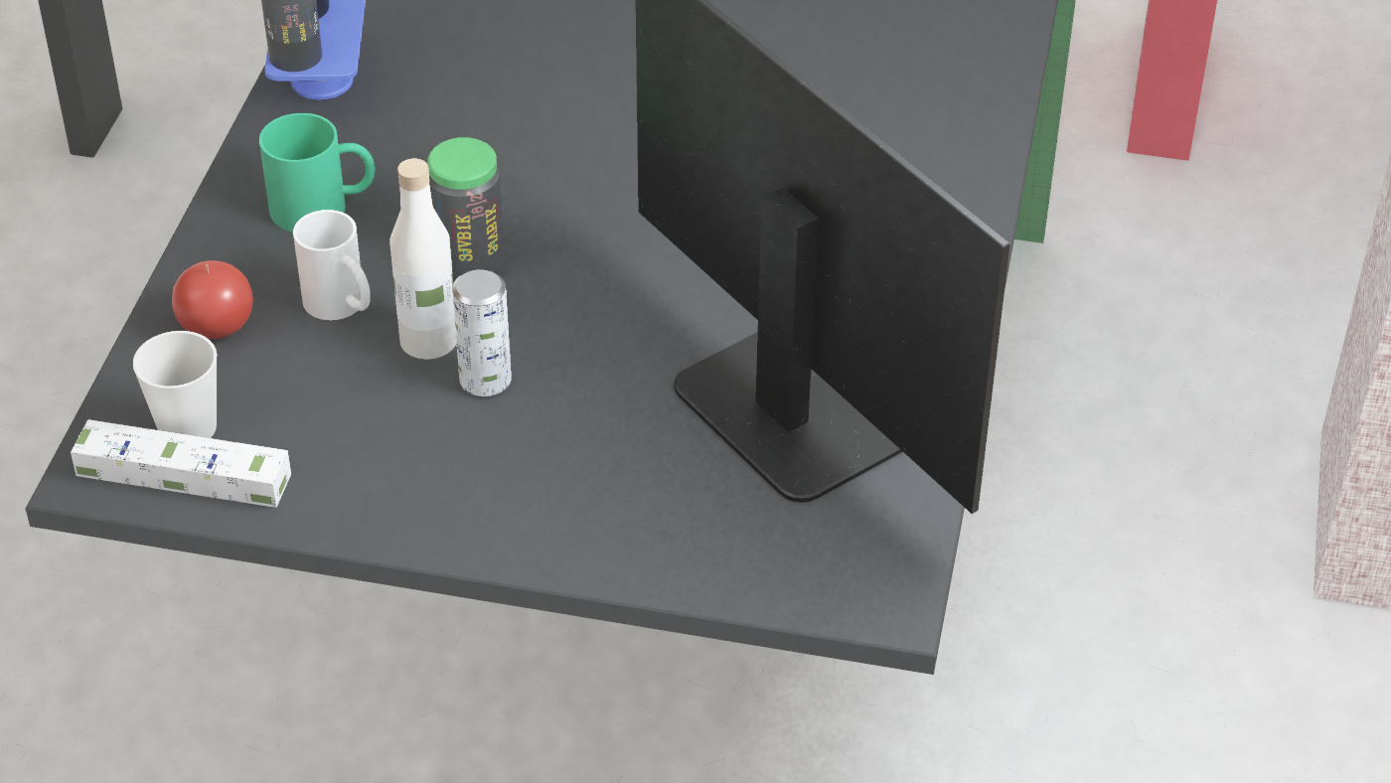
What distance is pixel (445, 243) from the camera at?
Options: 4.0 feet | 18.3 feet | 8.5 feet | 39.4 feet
8.5 feet
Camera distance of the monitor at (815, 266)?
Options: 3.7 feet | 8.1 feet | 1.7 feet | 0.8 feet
8.1 feet
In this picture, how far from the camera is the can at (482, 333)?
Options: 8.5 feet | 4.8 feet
8.5 feet
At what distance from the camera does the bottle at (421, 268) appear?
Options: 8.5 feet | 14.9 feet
8.5 feet
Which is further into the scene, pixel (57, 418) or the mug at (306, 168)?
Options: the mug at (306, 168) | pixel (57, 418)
pixel (57, 418)
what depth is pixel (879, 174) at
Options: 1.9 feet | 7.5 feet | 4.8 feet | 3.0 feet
7.5 feet
